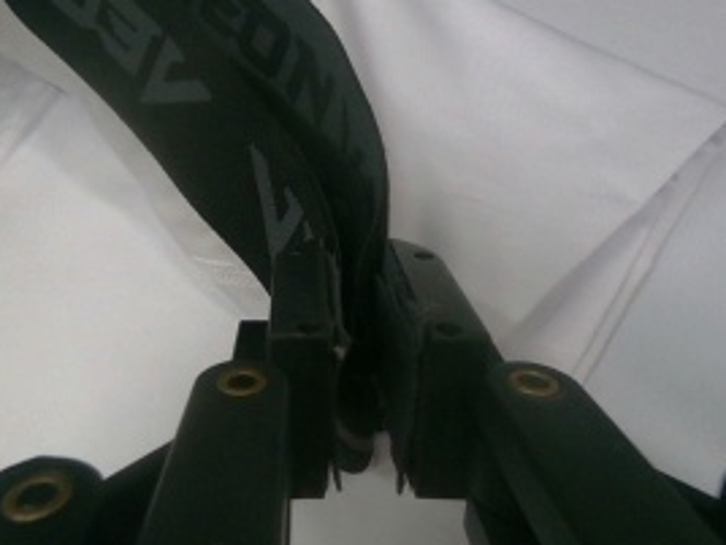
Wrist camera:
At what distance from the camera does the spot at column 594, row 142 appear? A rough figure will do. About 17 cm.
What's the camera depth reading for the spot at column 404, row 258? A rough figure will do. About 10 cm.
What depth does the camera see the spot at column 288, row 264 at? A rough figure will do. About 10 cm.
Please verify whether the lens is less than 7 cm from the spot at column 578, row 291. No.
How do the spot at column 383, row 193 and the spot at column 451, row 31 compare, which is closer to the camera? The spot at column 383, row 193.
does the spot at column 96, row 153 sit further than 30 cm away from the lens No.
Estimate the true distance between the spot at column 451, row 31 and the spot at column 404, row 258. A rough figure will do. About 12 cm.
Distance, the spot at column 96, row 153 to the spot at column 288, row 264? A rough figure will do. About 10 cm.
